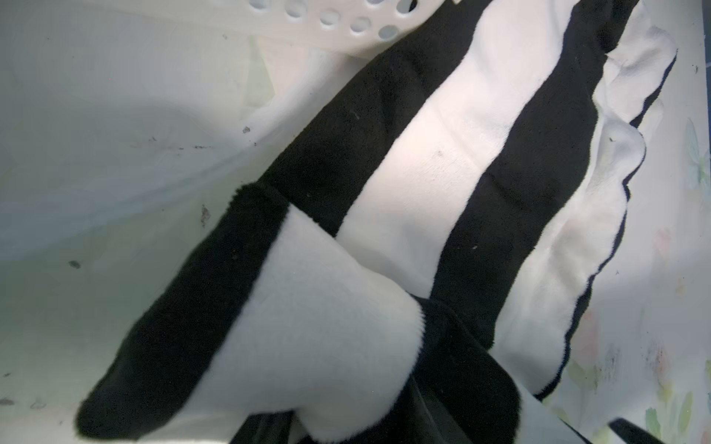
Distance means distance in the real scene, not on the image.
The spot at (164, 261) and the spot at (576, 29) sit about 28 cm from each other.
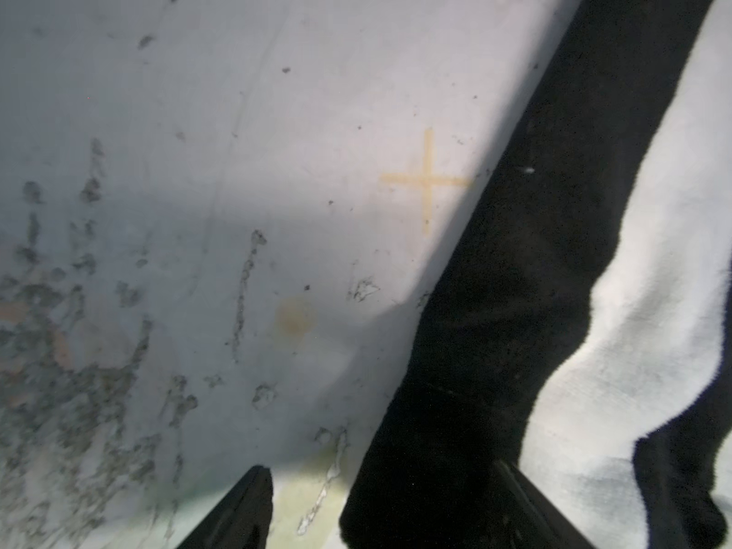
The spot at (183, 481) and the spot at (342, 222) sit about 10 cm from each other.
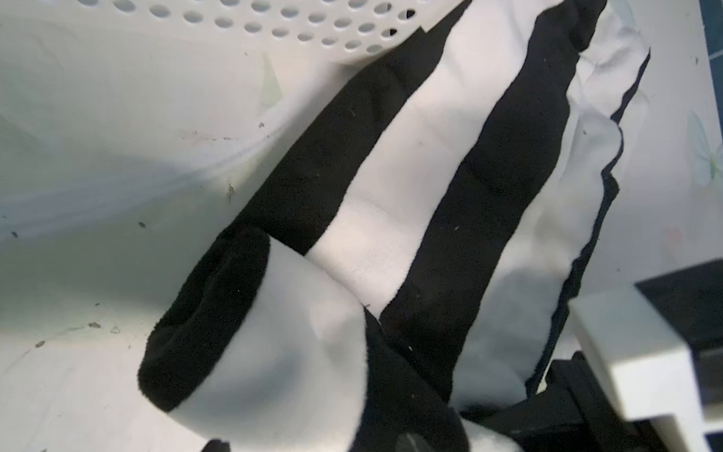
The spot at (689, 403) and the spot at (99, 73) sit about 26 cm from each other.
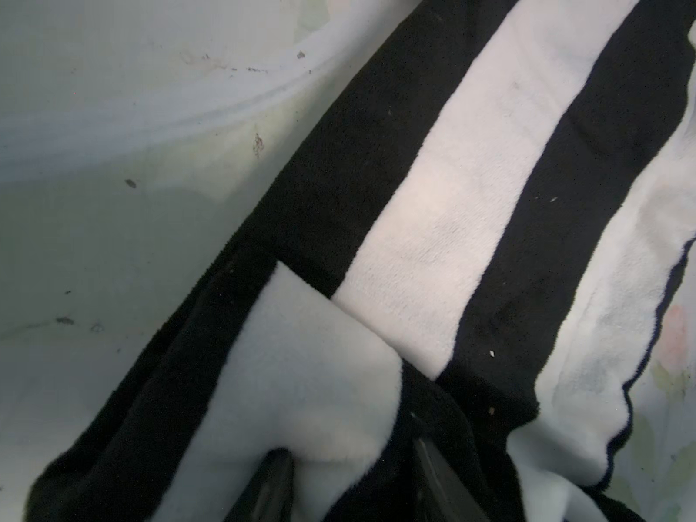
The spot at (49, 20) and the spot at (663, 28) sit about 30 cm from each other.
